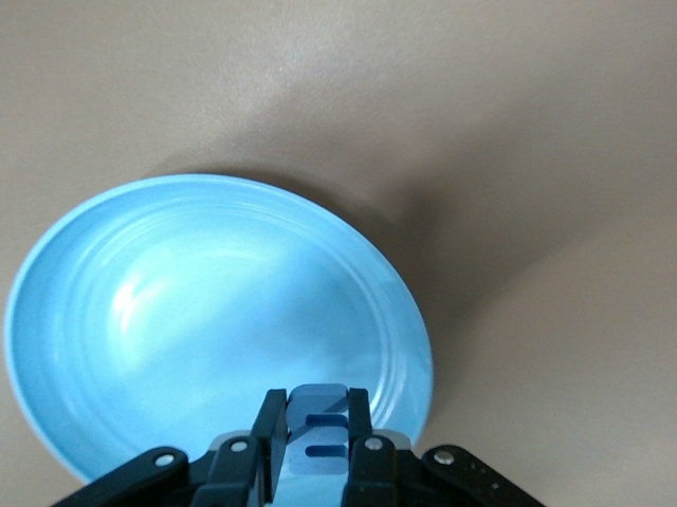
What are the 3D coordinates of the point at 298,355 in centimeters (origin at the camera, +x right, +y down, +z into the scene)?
(-2.2, 4.9, 20.8)

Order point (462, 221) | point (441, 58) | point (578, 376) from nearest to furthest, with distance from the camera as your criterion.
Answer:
point (441, 58)
point (462, 221)
point (578, 376)

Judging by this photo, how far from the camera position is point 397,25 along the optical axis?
0.544ft

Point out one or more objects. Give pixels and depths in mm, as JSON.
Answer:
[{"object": "blue plate", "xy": [190, 306], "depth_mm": 199}]

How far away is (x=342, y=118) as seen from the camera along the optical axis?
6.97 inches

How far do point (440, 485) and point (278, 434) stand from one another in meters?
0.06

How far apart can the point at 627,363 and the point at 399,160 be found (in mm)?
167

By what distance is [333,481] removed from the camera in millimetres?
224

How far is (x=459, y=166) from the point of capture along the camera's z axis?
184 mm

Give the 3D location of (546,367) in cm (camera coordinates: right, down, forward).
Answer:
(11.0, 5.9, 21.8)

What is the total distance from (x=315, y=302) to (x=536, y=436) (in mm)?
153

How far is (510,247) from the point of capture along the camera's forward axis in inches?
7.74

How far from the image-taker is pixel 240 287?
0.20m

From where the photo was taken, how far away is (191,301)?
0.20 meters

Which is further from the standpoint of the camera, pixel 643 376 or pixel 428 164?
pixel 643 376

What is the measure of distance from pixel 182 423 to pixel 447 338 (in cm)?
14.9

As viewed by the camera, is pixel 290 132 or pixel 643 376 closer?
pixel 290 132

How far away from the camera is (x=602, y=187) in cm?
18.7
